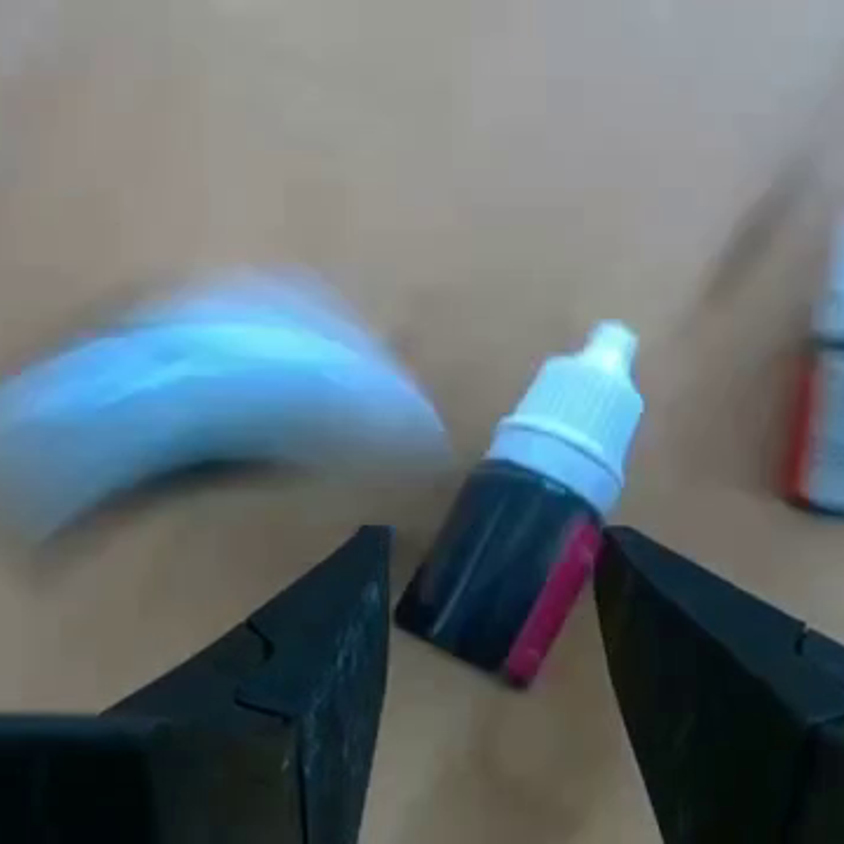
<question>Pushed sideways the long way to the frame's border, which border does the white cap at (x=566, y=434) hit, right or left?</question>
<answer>Left</answer>
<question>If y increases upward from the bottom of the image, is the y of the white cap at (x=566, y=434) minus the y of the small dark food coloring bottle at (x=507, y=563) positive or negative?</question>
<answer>Positive</answer>
